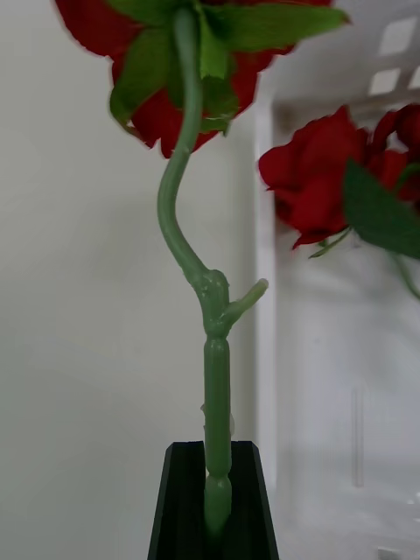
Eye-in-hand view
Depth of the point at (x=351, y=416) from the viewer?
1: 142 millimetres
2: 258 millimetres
2
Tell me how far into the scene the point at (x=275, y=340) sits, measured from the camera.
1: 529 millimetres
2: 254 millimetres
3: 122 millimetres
2
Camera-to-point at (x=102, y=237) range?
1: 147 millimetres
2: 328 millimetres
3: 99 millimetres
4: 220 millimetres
2
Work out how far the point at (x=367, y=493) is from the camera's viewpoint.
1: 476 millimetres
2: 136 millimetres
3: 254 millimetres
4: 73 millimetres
3
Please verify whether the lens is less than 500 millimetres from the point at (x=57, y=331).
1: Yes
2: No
1
